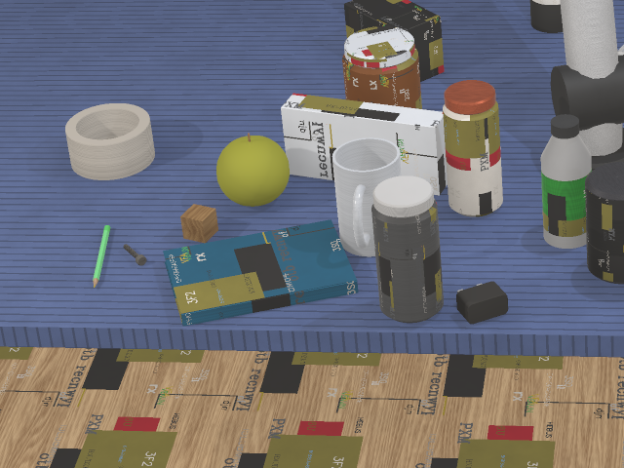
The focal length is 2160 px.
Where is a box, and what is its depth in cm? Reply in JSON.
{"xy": [362, 120], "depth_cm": 243.3}
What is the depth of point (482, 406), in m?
3.617
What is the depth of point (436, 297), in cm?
222.7
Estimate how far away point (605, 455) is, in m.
3.476
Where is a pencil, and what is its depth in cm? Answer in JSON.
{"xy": [101, 254], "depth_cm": 239.1}
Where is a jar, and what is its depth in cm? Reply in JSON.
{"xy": [408, 249], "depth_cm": 218.1}
